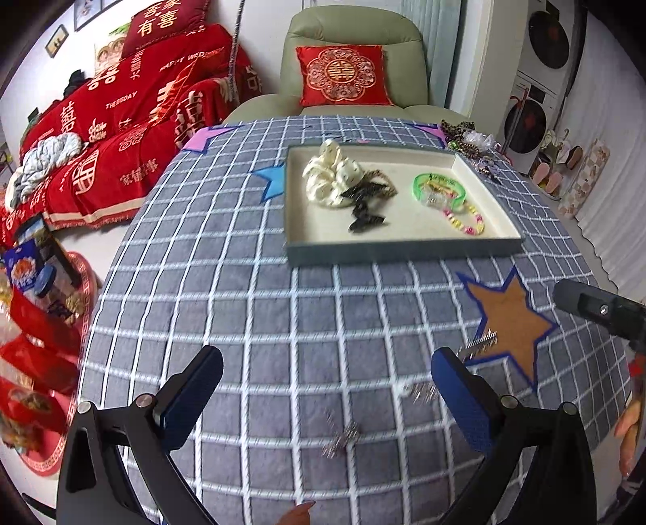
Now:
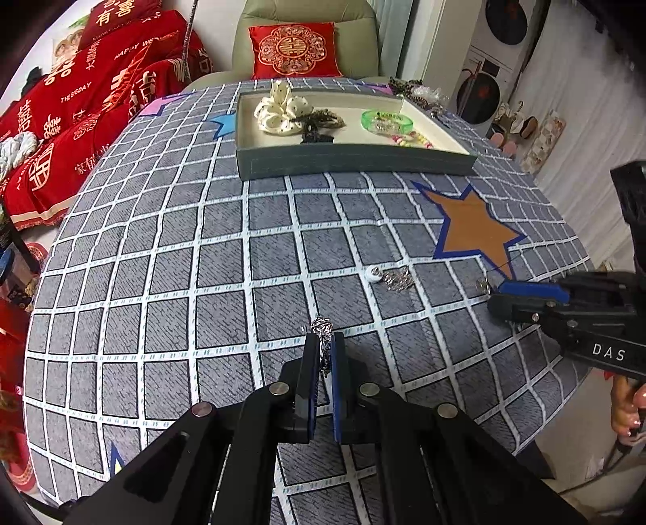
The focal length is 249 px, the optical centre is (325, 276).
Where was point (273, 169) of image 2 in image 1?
[321, 261]
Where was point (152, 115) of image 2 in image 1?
[197, 151]
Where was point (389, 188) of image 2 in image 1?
[434, 285]
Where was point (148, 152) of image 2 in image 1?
[194, 206]
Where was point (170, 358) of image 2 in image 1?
[225, 441]
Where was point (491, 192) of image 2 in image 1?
[534, 273]
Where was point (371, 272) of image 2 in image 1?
[403, 388]
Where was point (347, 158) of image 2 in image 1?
[396, 252]
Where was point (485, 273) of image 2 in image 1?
[508, 379]
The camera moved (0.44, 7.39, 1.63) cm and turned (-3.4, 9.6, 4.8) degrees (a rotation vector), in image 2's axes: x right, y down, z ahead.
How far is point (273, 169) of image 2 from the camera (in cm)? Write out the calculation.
In image 1: (321, 261)
Lens distortion: too large to triangulate
Depth ≈ 21.3 cm
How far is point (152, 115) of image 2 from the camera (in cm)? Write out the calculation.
In image 1: (197, 151)
Lens distortion: too large to triangulate
Depth ≈ 32.7 cm
